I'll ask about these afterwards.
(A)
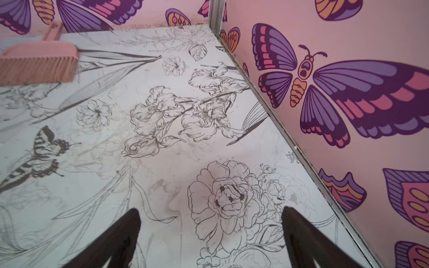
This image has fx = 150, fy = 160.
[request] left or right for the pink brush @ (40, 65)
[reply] Left.
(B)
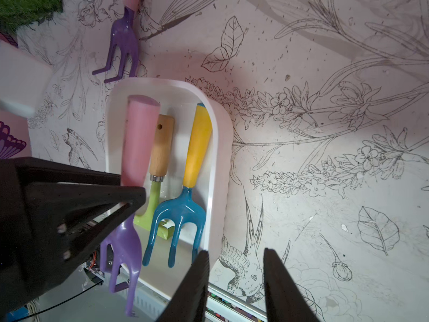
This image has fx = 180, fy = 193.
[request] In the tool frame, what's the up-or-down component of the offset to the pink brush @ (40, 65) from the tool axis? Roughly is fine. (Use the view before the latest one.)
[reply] Up by 7 cm.
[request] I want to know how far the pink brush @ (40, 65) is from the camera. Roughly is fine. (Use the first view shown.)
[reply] Approx. 28 cm.
